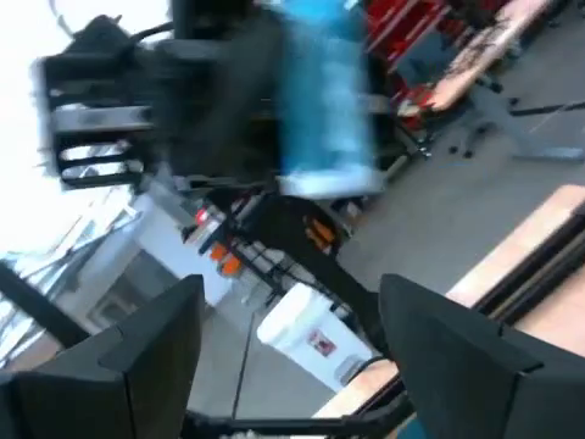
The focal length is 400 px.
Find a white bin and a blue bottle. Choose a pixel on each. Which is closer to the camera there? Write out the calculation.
White bin: pixel (301, 328), depth ≈ 230.0 cm
Blue bottle: pixel (330, 171), depth ≈ 12.1 cm
Comparison: 12.1 < 230.0
Closer: blue bottle
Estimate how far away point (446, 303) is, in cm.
8.4
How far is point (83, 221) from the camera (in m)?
4.67
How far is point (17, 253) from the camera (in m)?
4.41
